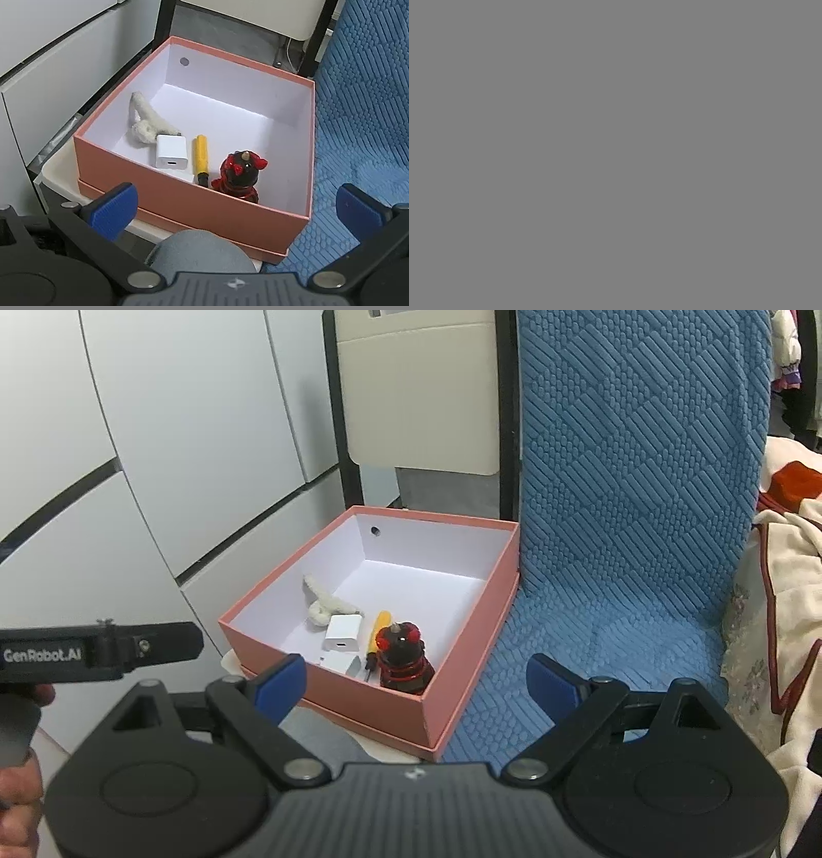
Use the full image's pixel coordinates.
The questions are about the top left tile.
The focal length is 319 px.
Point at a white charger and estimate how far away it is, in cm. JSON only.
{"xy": [172, 151], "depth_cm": 50.6}
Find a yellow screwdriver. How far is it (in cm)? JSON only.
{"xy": [201, 159], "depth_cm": 53.3}
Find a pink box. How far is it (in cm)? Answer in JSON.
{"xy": [192, 199], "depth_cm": 37.7}
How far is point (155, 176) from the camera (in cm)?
36.6
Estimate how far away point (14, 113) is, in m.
0.451
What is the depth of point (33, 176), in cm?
57.0
